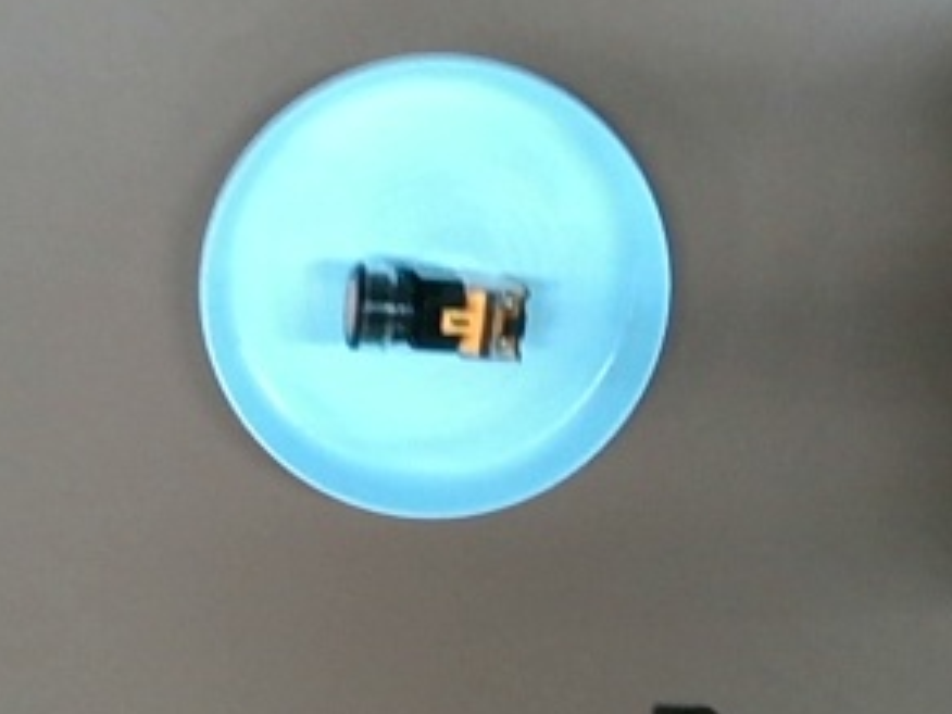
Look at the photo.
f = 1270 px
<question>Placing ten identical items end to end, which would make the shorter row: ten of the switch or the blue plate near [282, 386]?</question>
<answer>the switch</answer>
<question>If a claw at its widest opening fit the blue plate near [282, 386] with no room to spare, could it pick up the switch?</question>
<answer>yes</answer>
